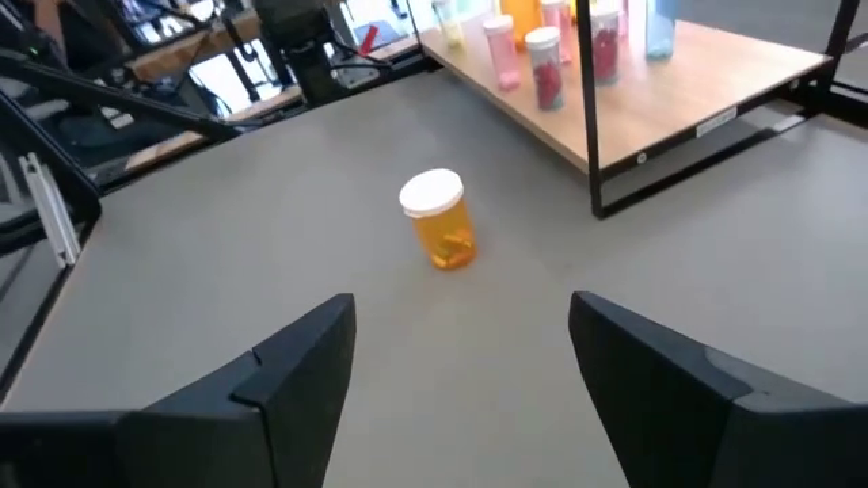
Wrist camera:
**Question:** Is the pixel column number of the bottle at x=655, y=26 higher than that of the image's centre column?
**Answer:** yes

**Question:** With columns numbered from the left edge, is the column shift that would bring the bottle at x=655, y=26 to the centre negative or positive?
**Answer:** negative

